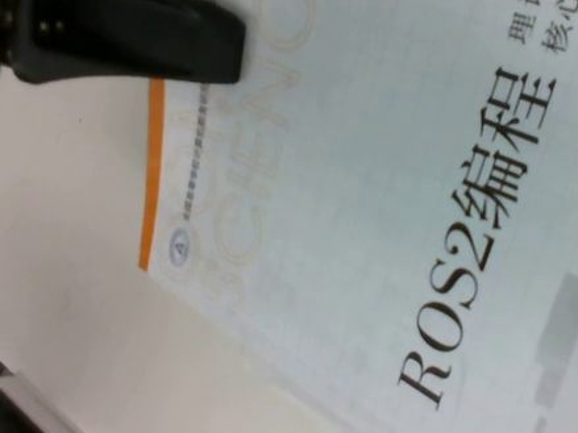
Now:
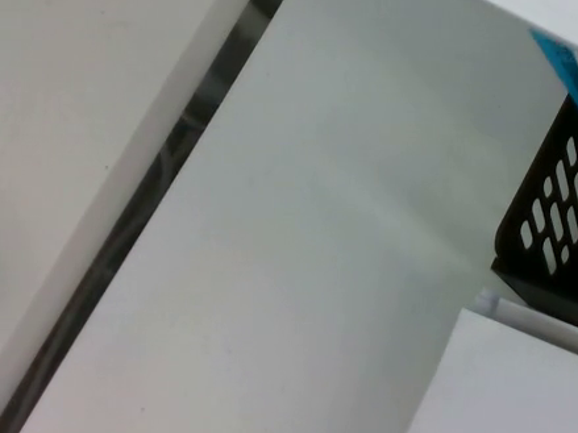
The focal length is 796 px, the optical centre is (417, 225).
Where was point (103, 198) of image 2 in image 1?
out of view
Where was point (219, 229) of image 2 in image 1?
out of view
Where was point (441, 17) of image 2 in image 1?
out of view
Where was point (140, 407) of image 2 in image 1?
[62, 106]
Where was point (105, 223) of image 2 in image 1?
out of view
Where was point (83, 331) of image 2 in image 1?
out of view
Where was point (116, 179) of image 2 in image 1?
out of view
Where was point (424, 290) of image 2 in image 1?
out of view
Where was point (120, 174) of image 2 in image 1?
out of view
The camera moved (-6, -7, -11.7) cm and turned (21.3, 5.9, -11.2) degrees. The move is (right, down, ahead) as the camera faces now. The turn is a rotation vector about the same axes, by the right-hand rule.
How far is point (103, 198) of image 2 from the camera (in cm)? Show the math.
In image 1: out of view, so can't triangulate
Estimated depth: about 68.3 cm
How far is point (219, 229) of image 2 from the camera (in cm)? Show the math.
In image 1: out of view, so can't triangulate
Estimated depth: about 59.9 cm
